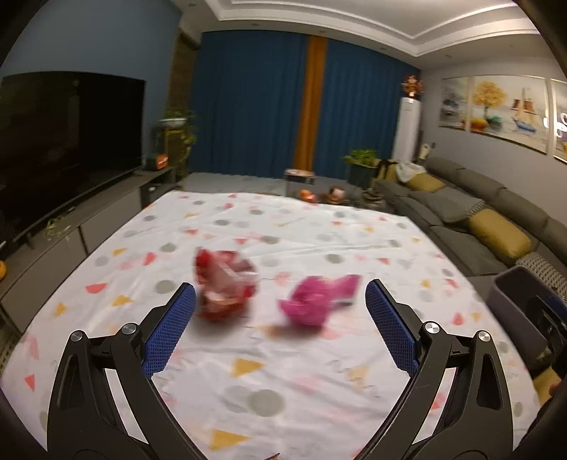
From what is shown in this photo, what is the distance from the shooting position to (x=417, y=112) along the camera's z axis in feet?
8.016

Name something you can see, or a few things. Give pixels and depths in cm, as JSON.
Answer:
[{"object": "dotted cloth", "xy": [284, 372], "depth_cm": 18.1}, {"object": "pink wrapper", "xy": [317, 301], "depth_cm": 22.4}, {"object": "red wrapper", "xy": [225, 288], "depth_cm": 21.8}]

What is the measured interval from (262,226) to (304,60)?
3.166m

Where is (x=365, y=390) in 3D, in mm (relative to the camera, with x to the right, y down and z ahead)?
(87, 170, 160)

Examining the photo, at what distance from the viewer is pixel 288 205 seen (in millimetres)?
590

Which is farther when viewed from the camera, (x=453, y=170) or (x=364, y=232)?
(x=453, y=170)

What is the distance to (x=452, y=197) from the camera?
162.3 cm

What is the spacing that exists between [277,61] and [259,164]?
164.1 centimetres

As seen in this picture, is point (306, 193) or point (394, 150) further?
point (394, 150)

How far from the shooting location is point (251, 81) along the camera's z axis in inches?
102.62

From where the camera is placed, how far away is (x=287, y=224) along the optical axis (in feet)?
1.580

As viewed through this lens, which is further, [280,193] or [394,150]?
[394,150]

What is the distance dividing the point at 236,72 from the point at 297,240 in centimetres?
316.5

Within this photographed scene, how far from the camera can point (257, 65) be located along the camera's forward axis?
2.496 metres

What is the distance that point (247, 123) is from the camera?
2.880 m

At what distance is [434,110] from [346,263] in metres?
3.391

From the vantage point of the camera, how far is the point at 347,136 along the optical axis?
117.11 inches

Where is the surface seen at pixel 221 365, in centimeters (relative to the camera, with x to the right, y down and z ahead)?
(-6.0, 14.1, 17.8)
